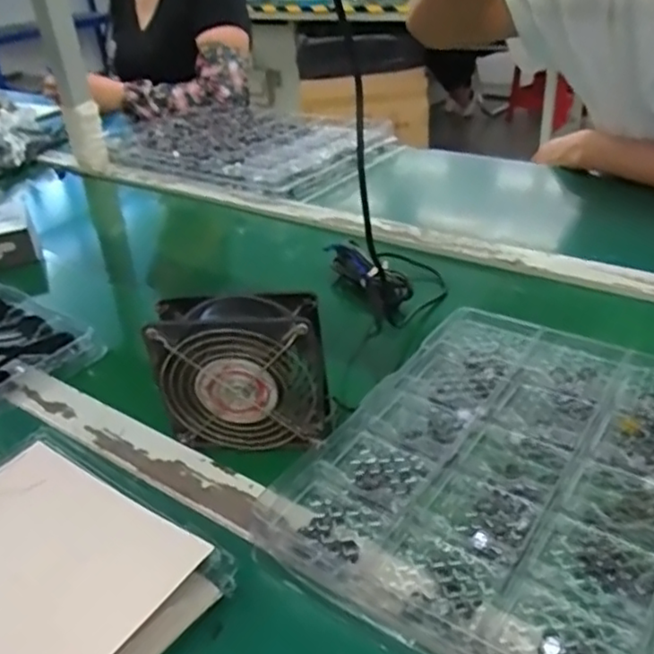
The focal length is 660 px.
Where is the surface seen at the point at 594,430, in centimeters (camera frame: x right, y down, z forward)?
(19.2, 7.4, 47.1)

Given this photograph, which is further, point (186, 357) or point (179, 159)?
point (179, 159)

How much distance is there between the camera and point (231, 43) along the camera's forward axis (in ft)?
4.92

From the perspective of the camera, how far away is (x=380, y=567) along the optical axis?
0.38 meters

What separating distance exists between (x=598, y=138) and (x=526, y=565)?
764 mm

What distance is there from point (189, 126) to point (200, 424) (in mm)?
989

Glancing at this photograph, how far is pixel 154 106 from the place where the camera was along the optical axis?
1.51 m

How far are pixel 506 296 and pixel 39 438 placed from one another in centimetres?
47.1

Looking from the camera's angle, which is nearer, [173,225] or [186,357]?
[186,357]

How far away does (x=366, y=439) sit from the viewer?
47.4 cm

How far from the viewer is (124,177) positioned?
1125mm

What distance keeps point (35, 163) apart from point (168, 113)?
315mm

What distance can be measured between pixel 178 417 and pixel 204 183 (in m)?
0.64

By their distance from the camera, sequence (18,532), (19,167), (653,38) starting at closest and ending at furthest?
(18,532)
(653,38)
(19,167)

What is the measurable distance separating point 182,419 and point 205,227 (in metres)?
1.30

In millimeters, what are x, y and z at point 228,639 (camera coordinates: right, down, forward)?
(-55, 175, 368)

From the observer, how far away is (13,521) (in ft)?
1.41

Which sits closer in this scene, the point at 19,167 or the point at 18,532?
the point at 18,532

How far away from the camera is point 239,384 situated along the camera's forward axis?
0.48 meters

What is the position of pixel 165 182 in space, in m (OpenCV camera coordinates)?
(-0.266, -0.238, 1.081)

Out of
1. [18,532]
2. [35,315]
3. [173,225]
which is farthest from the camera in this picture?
[173,225]

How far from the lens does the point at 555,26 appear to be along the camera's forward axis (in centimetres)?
85.0

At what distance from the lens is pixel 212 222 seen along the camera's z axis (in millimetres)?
1743
